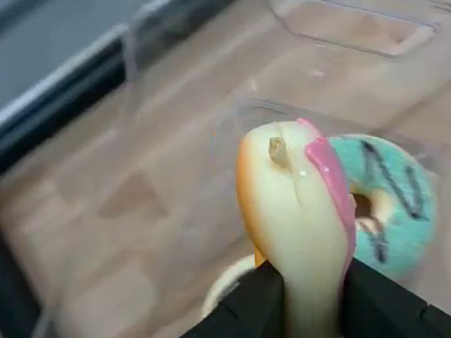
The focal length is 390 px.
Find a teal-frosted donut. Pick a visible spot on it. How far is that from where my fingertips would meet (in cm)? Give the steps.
Where the fingertips would meet: pixel (312, 269), depth ≈ 11.0 cm
Teal-frosted donut: pixel (395, 211), depth ≈ 19.6 cm
Forward = object depth - fingertip depth = 19.6 - 11.0 = 8.6 cm
Right of the fingertips ≈ 5.0 cm
Down from the fingertips ≈ -1.5 cm
Straight-line distance = sqrt(forward^2 + right^2 + down^2) = sqrt(8.6^2 + 5.0^2 + (-1.5)^2) = 10.1 cm
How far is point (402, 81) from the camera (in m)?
0.244
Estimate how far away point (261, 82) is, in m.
0.256
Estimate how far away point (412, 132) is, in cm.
23.8
